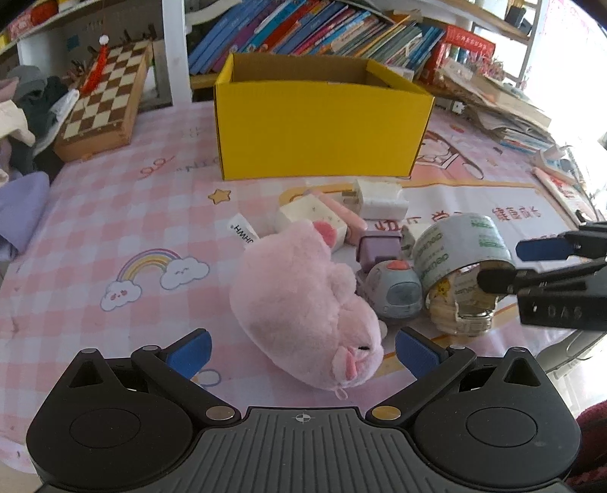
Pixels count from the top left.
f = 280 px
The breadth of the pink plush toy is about 6 cm.
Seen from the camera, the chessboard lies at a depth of 33 cm.
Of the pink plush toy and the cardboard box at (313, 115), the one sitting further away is the cardboard box.
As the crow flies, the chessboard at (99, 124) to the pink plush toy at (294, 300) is 44 cm.
